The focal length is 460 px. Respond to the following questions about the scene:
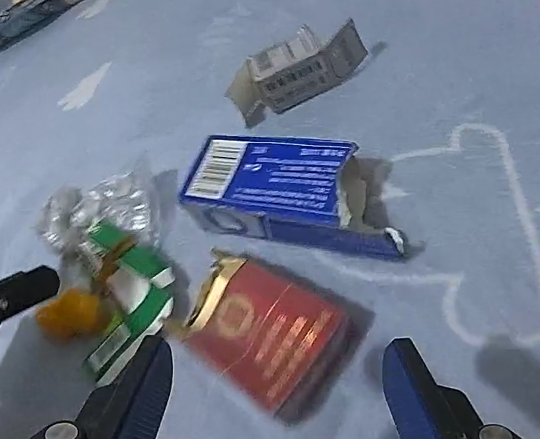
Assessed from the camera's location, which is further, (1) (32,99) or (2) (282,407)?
(1) (32,99)

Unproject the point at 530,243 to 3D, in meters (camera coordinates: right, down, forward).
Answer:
(0.119, 0.011, 0.183)

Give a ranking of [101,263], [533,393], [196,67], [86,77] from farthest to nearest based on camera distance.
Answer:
1. [86,77]
2. [196,67]
3. [101,263]
4. [533,393]

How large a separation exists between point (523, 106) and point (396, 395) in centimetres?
20.0

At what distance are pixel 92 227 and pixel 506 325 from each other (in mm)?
253

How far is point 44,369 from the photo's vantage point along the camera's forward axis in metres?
0.263

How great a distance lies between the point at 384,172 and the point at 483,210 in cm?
5.9

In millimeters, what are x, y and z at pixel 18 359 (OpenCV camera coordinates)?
(-180, 100, 279)

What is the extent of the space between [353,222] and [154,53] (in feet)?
1.165

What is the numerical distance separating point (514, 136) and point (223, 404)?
0.672ft

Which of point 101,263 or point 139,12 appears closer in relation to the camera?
point 101,263

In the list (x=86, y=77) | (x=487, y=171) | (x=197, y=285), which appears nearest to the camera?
(x=487, y=171)

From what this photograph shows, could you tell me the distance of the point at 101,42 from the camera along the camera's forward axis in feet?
1.838

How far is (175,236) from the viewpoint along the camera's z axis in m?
0.281

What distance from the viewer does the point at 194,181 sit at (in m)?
0.253

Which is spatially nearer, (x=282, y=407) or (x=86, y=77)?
(x=282, y=407)

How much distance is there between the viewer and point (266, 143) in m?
0.243

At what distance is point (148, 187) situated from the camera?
0.295 m

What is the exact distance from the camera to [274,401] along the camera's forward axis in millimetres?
177

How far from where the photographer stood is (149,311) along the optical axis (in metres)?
0.248

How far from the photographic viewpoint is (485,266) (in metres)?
0.188

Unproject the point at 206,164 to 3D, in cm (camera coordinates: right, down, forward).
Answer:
(-3.6, -3.1, 25.6)

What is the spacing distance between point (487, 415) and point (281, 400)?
3.32 inches
